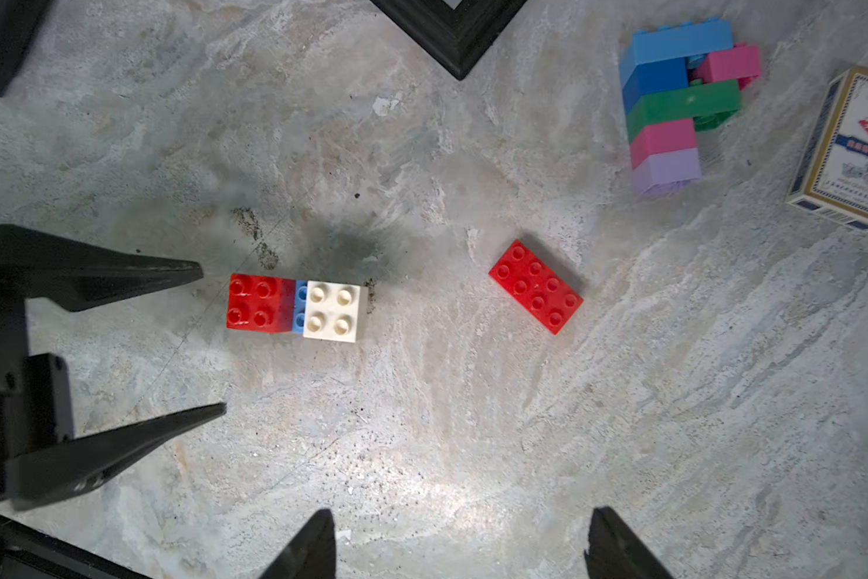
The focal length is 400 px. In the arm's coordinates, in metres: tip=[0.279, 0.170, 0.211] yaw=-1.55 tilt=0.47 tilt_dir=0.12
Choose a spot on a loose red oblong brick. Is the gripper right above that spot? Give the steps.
Loose red oblong brick: pixel (535, 287)
Going straight down, the gripper lands at: (472, 376)
Offset right in the image ~ 0.045 m
Offset up in the image ~ 0.063 m
Image right, in the arm's axes = (cos(yaw), sin(yaw)) = (cos(-1.55), sin(-1.55)) = (0.021, -1.000)
Image up, in the arm's axes = (-sin(yaw), cos(yaw)) = (1.000, 0.021)
Move = offset right * image right + offset up * image up = 0.045 * (0.021, -1.000) + 0.063 * (1.000, 0.021) = (0.064, -0.044) m
Target = tip + move = (0.279, 0.170) + (0.064, -0.044) = (0.343, 0.126) m
Distance to move = sqrt(0.064**2 + (-0.044)**2) = 0.078 m
Lined up (within 0.02 m)? 0.078 >= 0.02, so no
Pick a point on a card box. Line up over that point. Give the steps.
Card box: pixel (859, 149)
Going straight down, the gripper lands at: (472, 376)
Offset right in the image ~ 0.261 m
Offset up in the image ~ 0.151 m
Image right, in the arm's axes = (cos(yaw), sin(yaw)) = (cos(-1.55), sin(-1.55)) = (0.021, -1.000)
Image up, in the arm's axes = (-sin(yaw), cos(yaw)) = (1.000, 0.021)
Move = offset right * image right + offset up * image up = 0.261 * (0.021, -1.000) + 0.151 * (1.000, 0.021) = (0.156, -0.258) m
Target = tip + move = (0.279, 0.170) + (0.156, -0.258) = (0.435, -0.088) m
Distance to move = sqrt(0.156**2 + (-0.258)**2) = 0.301 m
Already lined up (within 0.02 m)? 0.301 >= 0.02, so no
